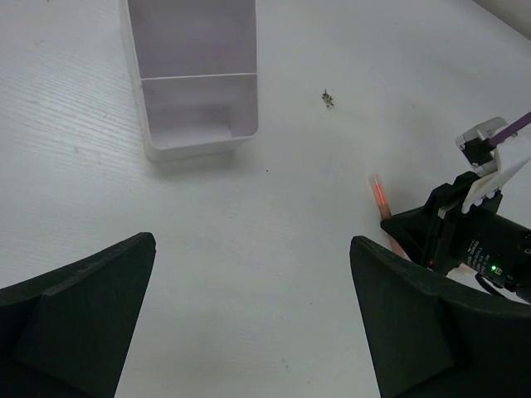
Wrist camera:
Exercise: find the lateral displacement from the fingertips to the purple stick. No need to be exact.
Roughly 20 centimetres to the right.

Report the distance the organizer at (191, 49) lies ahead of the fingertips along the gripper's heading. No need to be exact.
Roughly 22 centimetres.

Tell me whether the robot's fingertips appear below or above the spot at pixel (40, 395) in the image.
The robot's fingertips appear above the spot at pixel (40, 395) in the image.

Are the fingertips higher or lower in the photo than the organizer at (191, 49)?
In the photo, the fingertips appear lower than the organizer at (191, 49).

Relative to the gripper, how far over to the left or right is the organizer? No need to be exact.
Roughly 6 centimetres to the left for the organizer.

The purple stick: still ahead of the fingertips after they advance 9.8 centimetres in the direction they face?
yes

